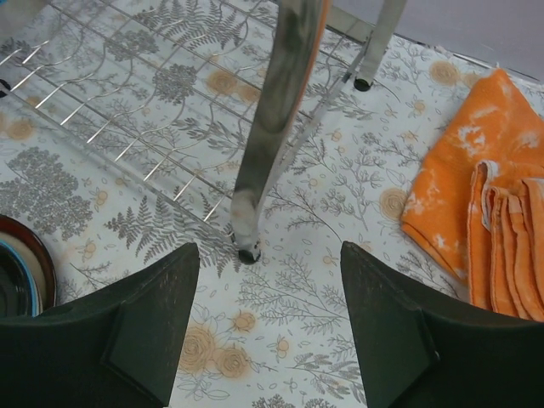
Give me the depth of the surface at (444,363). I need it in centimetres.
The surface at (444,363) sits about 6.0 centimetres away.
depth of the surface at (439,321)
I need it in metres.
The depth is 0.063 metres.
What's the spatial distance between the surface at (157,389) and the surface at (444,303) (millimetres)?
Looks like 83 millimetres.
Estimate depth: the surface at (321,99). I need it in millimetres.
Maybe 419 millimetres.
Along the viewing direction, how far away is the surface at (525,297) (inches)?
Somewhere near 11.3 inches.
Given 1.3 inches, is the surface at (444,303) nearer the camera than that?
nope
